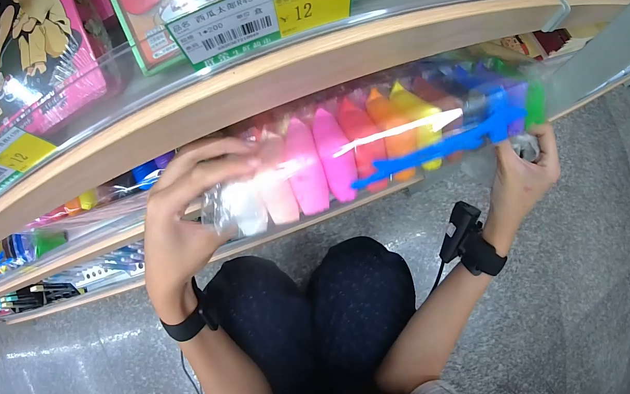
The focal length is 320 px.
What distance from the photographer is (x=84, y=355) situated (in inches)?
24.76

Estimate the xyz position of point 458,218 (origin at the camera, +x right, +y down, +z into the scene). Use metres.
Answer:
(0.167, 0.025, 0.341)

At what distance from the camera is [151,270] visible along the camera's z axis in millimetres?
220

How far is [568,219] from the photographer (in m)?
0.700

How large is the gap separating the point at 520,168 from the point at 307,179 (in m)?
0.205

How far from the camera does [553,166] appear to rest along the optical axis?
0.765ft

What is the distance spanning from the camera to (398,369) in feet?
1.037

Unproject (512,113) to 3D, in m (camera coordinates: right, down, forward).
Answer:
(0.156, -0.063, 0.206)

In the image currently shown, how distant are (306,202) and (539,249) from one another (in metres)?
0.790

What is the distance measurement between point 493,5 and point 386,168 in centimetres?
13.4

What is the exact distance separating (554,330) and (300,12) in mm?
1012

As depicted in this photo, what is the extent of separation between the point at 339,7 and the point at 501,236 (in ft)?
0.864

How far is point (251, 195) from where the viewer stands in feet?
0.679

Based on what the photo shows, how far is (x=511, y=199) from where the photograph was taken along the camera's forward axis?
0.864 feet

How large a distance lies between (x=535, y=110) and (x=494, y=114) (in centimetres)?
5.3

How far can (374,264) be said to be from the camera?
36.7cm

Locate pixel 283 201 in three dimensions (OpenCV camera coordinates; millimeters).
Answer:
(-21, 3, 212)

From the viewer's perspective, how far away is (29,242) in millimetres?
284
